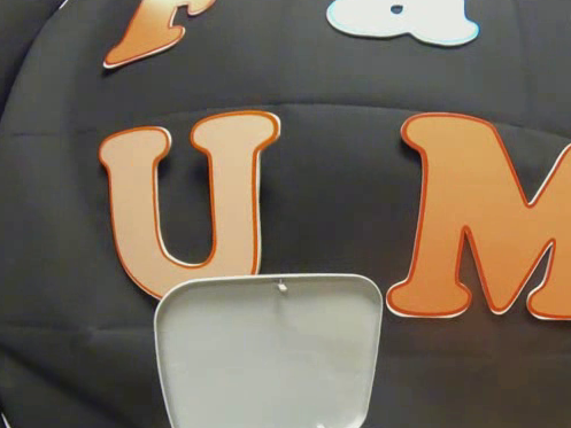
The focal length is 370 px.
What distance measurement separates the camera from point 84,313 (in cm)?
58.1

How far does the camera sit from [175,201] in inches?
21.62

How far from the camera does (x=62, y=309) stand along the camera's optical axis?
1.887ft

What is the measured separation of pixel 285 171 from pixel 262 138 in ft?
0.208

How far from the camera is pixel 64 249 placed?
579 millimetres

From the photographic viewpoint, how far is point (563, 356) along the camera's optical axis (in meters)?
0.440

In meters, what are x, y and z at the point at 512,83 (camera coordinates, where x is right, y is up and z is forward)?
(0.322, 0.255, 0.463)

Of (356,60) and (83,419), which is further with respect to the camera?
(83,419)

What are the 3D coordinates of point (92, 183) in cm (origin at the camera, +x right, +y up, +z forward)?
(-33.6, 8.1, 58.2)

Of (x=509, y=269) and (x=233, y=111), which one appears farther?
(x=233, y=111)

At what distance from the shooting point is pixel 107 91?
0.587 m

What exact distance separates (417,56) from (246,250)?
409 millimetres

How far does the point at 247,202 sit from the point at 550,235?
1.438ft

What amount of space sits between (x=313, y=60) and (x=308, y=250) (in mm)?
325

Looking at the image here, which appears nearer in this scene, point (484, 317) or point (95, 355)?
point (484, 317)

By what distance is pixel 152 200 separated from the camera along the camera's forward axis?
0.558 meters

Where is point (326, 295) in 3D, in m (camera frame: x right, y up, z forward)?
(0.036, -0.082, 0.320)

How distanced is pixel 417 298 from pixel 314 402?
23.2 cm

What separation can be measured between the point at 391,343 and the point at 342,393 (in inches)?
7.24

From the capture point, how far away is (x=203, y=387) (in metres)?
0.286

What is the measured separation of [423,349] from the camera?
48.2 centimetres
